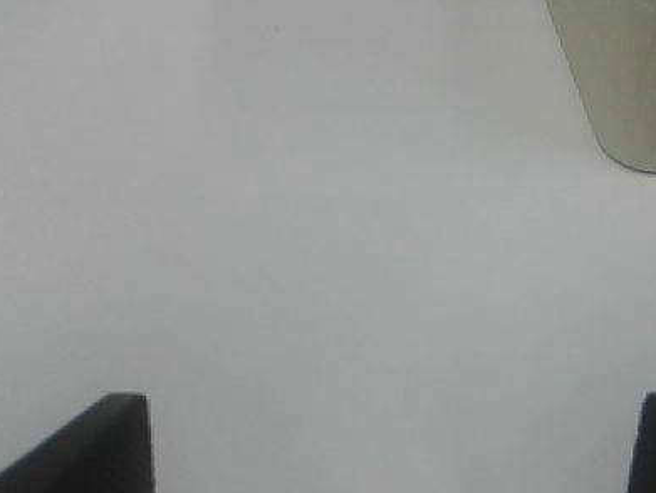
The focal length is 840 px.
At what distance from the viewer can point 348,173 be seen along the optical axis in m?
0.481

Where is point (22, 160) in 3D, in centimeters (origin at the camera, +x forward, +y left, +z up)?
(49.5, 17.3, 4.9)

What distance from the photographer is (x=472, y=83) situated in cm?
52.4

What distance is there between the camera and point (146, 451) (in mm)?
119

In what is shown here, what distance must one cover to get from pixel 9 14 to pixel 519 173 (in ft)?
1.172

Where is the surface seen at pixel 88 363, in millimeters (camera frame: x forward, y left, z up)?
(410, 113, -55)

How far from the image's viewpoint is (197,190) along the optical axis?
476mm

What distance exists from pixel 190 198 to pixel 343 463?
17.8cm

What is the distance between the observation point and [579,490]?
358mm

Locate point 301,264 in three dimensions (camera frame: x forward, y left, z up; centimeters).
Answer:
(44.1, 1.4, -0.9)

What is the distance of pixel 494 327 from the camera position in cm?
41.1

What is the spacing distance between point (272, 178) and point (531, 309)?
16.4 centimetres

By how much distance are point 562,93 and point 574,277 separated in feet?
0.472

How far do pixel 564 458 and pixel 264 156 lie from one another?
9.37 inches

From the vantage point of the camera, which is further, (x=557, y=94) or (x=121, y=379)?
(x=557, y=94)

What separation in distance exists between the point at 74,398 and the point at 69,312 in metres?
0.049

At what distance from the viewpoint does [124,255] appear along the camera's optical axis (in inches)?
17.66

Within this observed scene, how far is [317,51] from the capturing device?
21.59 inches

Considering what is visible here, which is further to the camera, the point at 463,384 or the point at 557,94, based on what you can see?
the point at 557,94

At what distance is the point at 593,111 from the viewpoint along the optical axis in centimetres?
48.9
